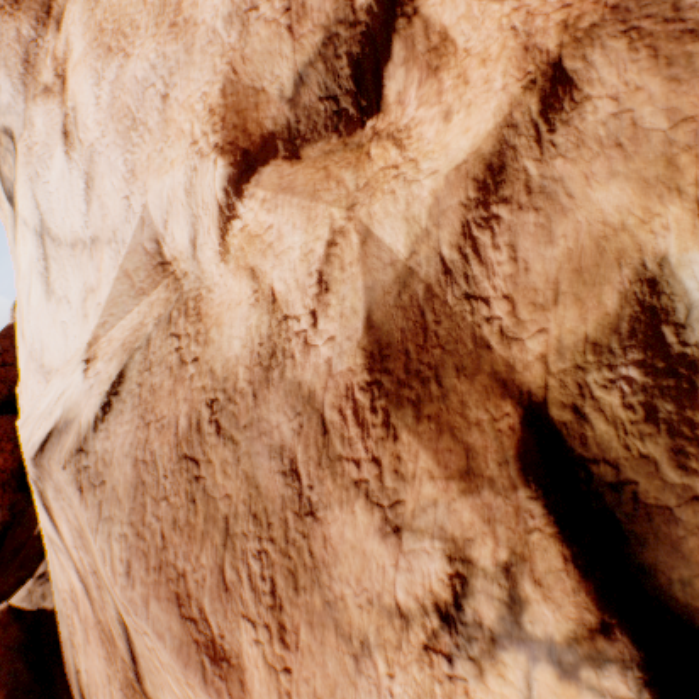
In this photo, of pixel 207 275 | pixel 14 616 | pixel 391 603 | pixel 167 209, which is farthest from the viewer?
pixel 14 616

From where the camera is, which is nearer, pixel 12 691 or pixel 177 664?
pixel 177 664

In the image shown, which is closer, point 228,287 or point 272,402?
point 272,402

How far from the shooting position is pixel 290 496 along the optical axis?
2.92m

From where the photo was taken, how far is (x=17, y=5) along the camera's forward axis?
6.60 meters

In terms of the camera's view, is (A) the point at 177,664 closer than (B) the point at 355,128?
No

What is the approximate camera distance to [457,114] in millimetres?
2423

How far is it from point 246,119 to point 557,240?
227 centimetres

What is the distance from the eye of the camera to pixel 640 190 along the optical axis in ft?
6.12

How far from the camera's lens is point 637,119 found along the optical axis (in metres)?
1.77

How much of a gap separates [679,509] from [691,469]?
0.15m

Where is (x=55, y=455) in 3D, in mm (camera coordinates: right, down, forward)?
(-2110, 726, 4323)

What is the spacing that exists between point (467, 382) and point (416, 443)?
36 cm

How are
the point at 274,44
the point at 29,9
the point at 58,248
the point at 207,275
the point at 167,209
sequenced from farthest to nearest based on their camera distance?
the point at 29,9 > the point at 58,248 > the point at 167,209 > the point at 207,275 > the point at 274,44

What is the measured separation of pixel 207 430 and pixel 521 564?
1.89 m

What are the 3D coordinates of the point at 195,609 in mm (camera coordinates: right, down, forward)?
(-820, 1401, 3322)

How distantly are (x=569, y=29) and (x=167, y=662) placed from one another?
4.00 meters

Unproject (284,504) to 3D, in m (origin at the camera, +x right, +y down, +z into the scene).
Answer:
(-0.31, 0.77, 2.95)

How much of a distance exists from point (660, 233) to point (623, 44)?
0.76 metres

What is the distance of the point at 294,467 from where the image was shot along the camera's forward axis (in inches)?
115

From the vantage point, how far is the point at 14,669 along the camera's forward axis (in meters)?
6.74

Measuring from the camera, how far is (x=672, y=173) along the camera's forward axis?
5.84 feet

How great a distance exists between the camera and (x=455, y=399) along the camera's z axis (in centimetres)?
250
